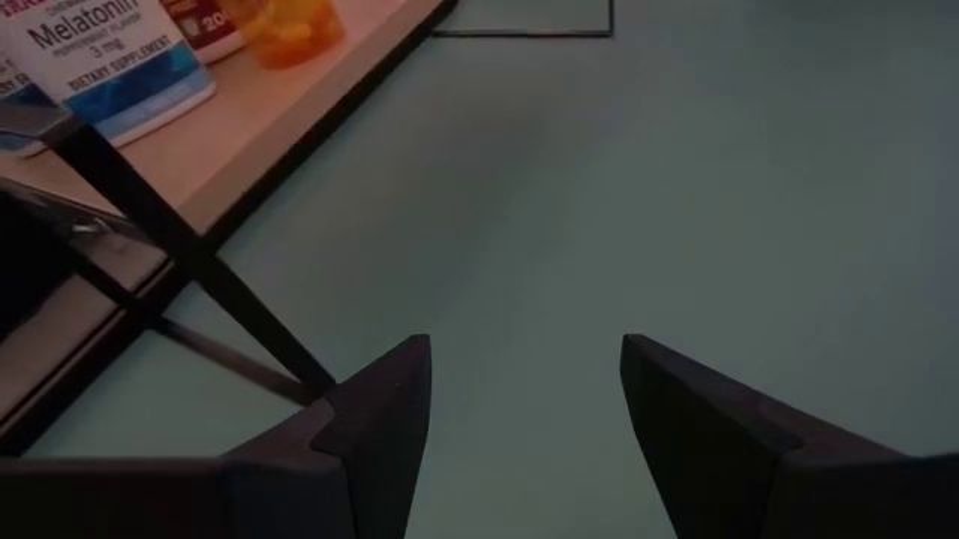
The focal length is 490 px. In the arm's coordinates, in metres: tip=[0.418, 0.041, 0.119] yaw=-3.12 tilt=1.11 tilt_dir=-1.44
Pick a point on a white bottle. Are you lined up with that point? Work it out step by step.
White bottle: pixel (101, 51)
Going straight down, the gripper lands at: (576, 523)
Gap right in the image: about -0.130 m
Gap up in the image: about 0.104 m
Image right, in the arm's axes = (cos(yaw), sin(yaw)) = (cos(-3.12), sin(-3.12)) = (-1.000, -0.022)
Image up, in the arm's axes = (-sin(yaw), cos(yaw)) = (0.022, -1.000)
Move = gap right * image right + gap up * image up = -0.130 * (-1.000, -0.022) + 0.104 * (0.022, -1.000) = (0.132, -0.101) m
Target = tip + move = (0.418, 0.041) + (0.132, -0.101) = (0.550, -0.060) m
Distance to move = sqrt(0.132^2 + (-0.101)^2) = 0.166 m
Lined up (within 0.02 m)? 0.166 >= 0.02, so no
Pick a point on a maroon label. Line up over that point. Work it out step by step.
Maroon label: pixel (198, 29)
Going straight down, the gripper lands at: (576, 523)
Gap right in the image: about -0.125 m
Gap up in the image: about 0.153 m
Image right, in the arm's axes = (cos(yaw), sin(yaw)) = (cos(-3.12), sin(-3.12)) = (-1.000, -0.022)
Image up, in the arm's axes = (-sin(yaw), cos(yaw)) = (0.022, -1.000)
Move = gap right * image right + gap up * image up = -0.125 * (-1.000, -0.022) + 0.153 * (0.022, -1.000) = (0.128, -0.150) m
Target = tip + move = (0.418, 0.041) + (0.128, -0.150) = (0.546, -0.109) m
Distance to move = sqrt(0.128^2 + (-0.150)^2) = 0.197 m
Already lined up (within 0.02 m)? 0.197 >= 0.02, so no
